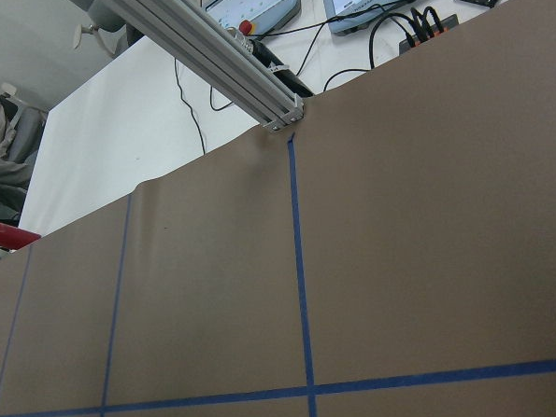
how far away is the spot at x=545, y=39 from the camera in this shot 45.9 centimetres
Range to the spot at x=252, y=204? 64.8 centimetres
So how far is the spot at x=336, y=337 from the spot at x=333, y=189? 18.6 centimetres
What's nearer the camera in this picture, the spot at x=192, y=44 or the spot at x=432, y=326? The spot at x=432, y=326
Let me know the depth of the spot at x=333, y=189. 56.5 centimetres
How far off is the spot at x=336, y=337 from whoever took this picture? 48.9 centimetres
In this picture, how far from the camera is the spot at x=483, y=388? 38.6 centimetres
